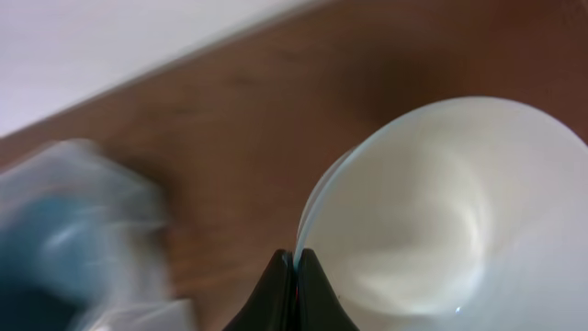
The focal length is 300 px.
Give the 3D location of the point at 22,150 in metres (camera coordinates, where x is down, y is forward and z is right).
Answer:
(-0.025, 0.525, -0.478)

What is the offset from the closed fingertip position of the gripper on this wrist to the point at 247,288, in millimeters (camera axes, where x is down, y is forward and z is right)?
(118, 273, -54)

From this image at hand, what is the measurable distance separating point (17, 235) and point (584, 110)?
0.668m

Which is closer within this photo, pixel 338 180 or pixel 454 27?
pixel 338 180

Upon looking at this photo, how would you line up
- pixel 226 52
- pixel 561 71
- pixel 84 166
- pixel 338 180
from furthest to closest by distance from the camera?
pixel 226 52 > pixel 561 71 > pixel 84 166 > pixel 338 180

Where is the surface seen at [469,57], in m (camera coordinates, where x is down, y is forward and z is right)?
(-0.136, 0.377, 0.227)

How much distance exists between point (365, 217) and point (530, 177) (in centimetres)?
7.1

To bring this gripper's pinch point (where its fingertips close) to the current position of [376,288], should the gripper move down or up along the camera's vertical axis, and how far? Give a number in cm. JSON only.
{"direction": "down", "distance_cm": 2.0}

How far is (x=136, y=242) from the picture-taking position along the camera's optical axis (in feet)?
1.215

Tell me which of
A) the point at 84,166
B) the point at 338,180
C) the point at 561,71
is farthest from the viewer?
the point at 561,71

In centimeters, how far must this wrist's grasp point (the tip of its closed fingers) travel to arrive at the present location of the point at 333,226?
3.6

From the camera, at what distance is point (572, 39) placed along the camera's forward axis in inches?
13.90

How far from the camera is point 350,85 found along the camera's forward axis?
0.406 m

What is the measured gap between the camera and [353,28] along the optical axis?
1.408ft

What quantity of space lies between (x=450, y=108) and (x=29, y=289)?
1.558ft

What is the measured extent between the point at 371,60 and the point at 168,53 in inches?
11.73

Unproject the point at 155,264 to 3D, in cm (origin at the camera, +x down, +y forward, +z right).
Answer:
(13.4, 39.6, -18.1)

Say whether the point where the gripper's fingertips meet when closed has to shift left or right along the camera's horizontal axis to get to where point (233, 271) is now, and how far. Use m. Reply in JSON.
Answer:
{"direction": "left", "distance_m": 0.073}

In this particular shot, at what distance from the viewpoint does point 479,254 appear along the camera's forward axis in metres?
0.136

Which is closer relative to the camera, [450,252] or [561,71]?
[450,252]

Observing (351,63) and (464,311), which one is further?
(351,63)

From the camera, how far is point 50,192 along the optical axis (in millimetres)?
335

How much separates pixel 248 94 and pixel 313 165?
14.9cm

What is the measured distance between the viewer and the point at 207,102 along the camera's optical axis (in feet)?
1.493

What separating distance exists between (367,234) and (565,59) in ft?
1.298

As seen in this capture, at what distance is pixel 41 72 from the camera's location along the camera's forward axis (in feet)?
1.277

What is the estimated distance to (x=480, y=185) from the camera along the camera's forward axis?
13.1 centimetres
